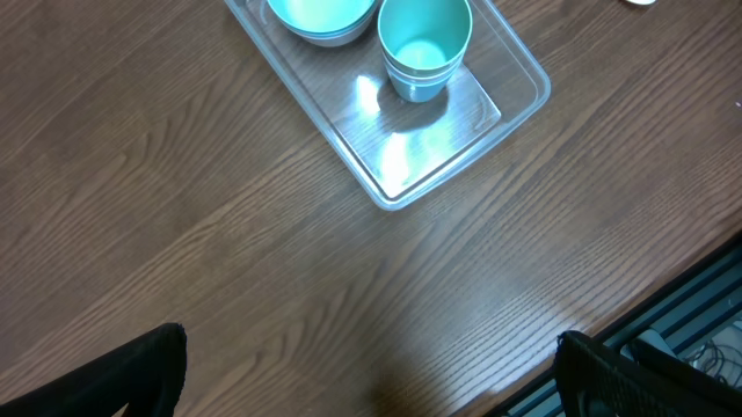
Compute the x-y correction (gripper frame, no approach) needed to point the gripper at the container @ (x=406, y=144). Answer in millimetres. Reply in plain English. Move 38 mm to the right and 49 mm down.
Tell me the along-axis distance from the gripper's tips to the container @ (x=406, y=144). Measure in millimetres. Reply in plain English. Around 343 mm forward.
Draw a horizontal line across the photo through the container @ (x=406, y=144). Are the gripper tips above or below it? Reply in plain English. In the photo, the gripper tips are below the container @ (x=406, y=144).
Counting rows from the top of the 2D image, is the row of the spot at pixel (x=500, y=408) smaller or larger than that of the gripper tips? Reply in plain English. The row number is larger for the spot at pixel (x=500, y=408).
